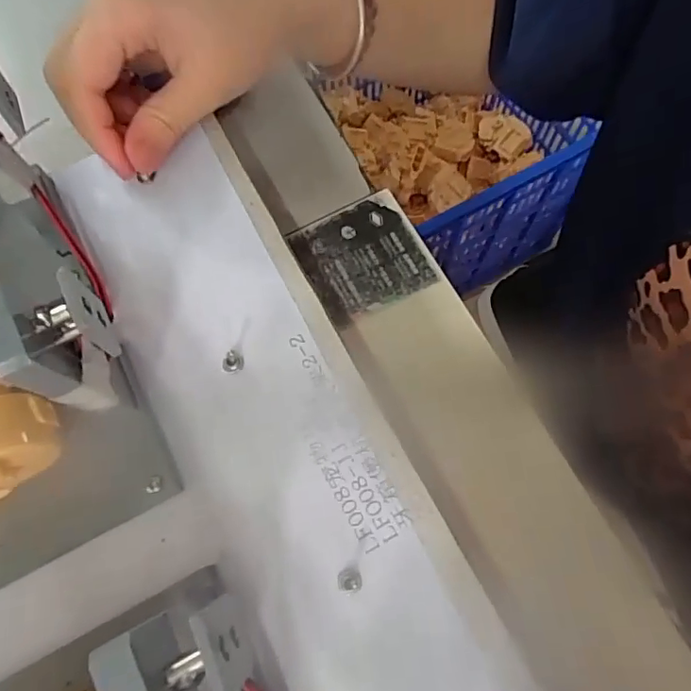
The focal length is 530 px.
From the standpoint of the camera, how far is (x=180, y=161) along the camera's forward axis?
252mm

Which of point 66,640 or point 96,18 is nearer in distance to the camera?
point 66,640

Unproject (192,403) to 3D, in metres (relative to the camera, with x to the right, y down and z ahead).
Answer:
(-0.064, 0.024, 0.219)

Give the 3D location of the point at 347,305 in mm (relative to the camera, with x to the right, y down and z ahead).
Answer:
(1, -23, 306)

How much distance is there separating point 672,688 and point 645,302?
0.612 feet

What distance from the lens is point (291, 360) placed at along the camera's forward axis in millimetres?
224

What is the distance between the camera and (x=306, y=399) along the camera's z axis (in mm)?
218

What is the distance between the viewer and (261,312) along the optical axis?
0.231m

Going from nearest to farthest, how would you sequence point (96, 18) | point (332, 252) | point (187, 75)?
point (96, 18)
point (187, 75)
point (332, 252)

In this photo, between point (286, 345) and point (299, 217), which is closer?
point (286, 345)

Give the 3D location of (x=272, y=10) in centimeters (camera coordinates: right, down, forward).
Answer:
(-3.6, -16.3, 25.7)

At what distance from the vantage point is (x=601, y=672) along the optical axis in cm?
25.2

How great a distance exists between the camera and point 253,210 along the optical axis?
24.5 cm

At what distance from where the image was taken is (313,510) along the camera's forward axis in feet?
0.671

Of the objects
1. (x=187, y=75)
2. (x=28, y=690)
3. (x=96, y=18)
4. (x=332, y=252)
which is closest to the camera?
(x=28, y=690)

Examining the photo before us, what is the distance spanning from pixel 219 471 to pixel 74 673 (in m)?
0.083

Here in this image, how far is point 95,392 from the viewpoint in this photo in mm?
187

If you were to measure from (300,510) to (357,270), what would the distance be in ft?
0.506

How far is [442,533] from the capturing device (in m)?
0.200

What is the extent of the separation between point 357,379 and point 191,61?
0.531 feet

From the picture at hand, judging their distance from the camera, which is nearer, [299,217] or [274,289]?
[274,289]

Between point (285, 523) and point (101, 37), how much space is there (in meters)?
0.212
